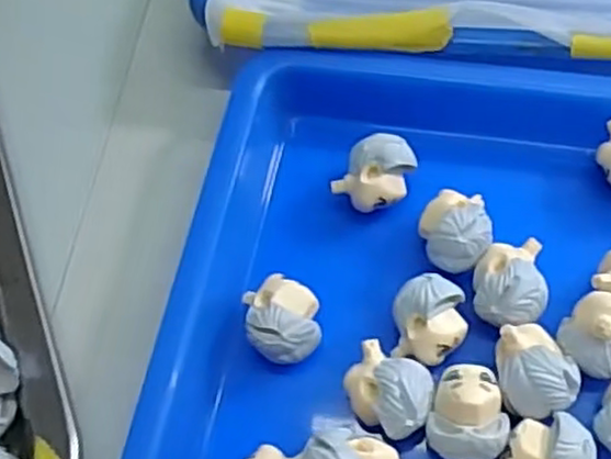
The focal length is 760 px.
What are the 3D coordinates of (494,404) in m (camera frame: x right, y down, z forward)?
(0.056, 0.052, 0.219)

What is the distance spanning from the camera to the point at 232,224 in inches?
10.32

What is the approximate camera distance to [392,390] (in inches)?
8.69

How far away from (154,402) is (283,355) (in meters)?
0.040

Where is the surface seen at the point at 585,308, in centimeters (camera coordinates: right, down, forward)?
(8.6, 2.4, 22.4)

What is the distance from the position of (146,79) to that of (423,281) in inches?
5.95

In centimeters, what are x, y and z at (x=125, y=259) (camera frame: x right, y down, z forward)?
(-6.5, 1.1, 28.6)

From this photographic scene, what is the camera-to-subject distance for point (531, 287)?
0.231 meters

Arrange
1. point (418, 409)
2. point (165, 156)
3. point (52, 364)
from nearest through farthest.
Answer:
point (418, 409) < point (52, 364) < point (165, 156)

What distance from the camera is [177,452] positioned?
23.3 cm

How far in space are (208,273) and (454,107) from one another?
0.351ft

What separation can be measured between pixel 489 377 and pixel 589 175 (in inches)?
3.52

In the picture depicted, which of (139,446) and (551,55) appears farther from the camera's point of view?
(551,55)

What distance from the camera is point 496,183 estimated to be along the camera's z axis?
0.903ft

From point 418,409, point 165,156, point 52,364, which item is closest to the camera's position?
point 418,409

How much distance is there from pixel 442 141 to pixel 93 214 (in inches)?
5.14

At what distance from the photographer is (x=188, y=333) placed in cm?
24.1

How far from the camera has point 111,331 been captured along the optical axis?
277 millimetres

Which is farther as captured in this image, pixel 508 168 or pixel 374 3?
pixel 374 3

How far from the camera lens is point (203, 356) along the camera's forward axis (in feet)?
0.808

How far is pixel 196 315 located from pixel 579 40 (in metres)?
0.162

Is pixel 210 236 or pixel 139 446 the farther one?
pixel 210 236

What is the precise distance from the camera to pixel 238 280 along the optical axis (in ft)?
0.865
